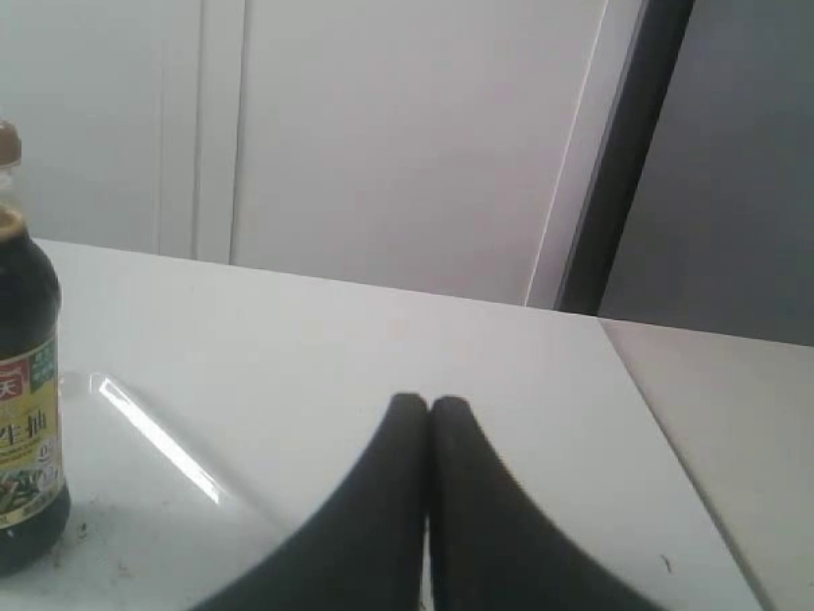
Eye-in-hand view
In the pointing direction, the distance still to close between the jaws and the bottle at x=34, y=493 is 17.7 centimetres.
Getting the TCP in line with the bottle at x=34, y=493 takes 19.6 centimetres to the left and 15.1 centimetres down.
